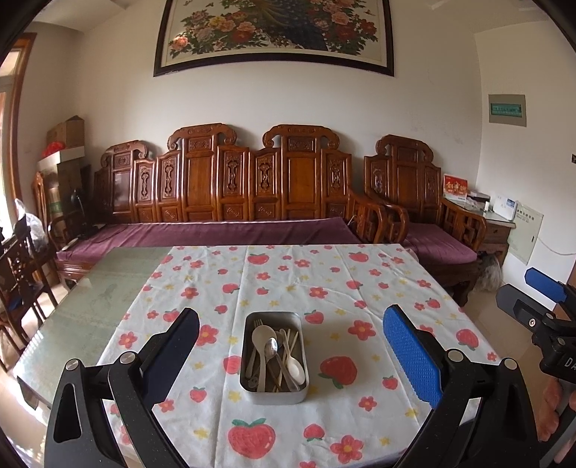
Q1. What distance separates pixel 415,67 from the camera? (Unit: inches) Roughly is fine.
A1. 50 in.

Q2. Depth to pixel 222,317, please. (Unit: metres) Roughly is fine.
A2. 0.55 m.

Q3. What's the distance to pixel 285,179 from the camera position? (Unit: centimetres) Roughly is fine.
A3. 151 cm.

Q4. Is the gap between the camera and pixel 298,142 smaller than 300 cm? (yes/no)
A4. Yes.

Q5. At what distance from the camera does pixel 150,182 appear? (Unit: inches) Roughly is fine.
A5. 58 in.

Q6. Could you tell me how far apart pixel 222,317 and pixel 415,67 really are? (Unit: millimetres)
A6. 2106 mm.

